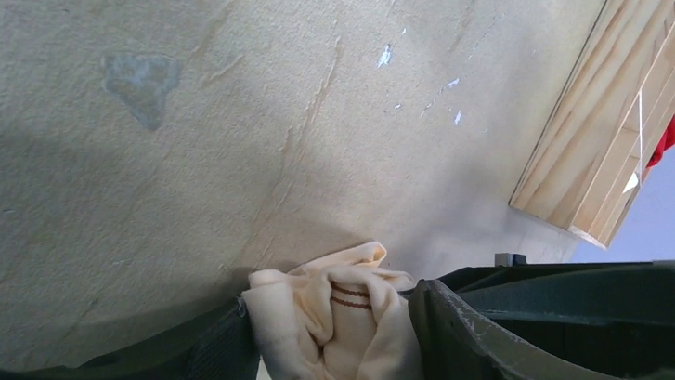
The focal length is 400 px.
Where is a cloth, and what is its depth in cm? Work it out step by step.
Pixel: (336, 338)
Edge pixels: (263, 358), (409, 320)
Apparent size = sqrt((409 - 263)^2 + (358 - 320)^2) = 151 px
Physical size ≈ 4.7 cm
Depth = focal length * physical size / apparent size = 400 * 4.7 / 151 = 12.5 cm
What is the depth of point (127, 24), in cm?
8.4
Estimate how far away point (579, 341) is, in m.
0.17
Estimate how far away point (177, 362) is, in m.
0.08
